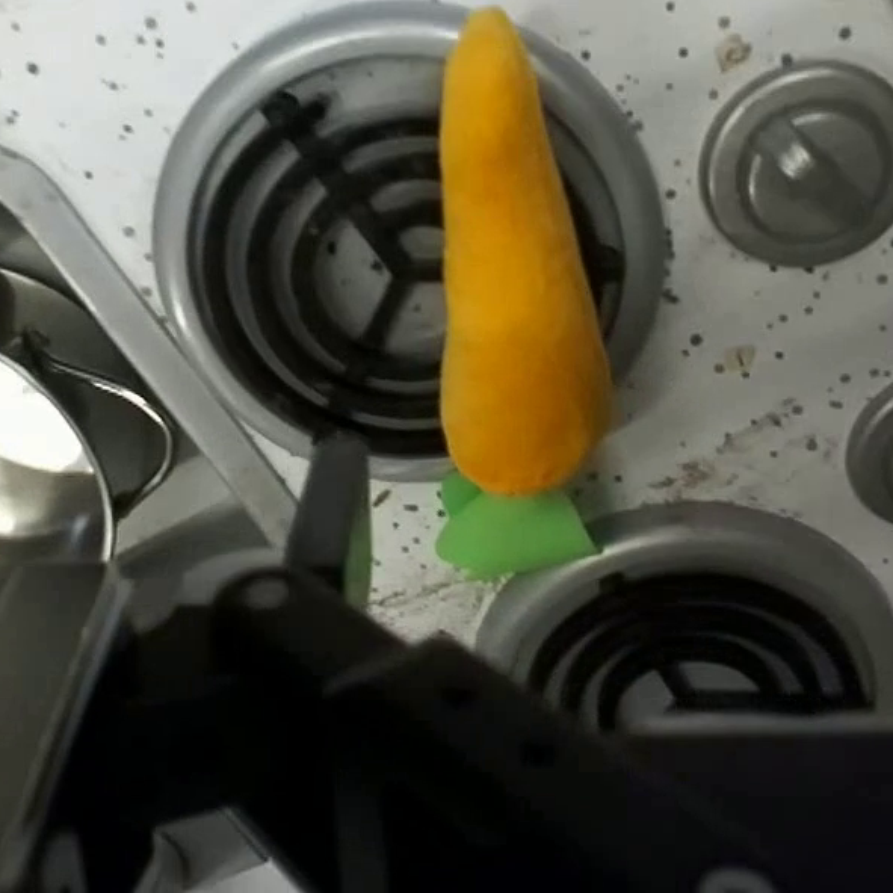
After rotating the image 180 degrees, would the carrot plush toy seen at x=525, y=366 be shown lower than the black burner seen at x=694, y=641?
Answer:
yes
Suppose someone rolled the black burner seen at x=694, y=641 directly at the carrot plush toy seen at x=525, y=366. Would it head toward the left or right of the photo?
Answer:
left
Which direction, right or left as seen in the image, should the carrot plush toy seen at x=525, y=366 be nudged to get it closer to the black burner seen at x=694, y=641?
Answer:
right
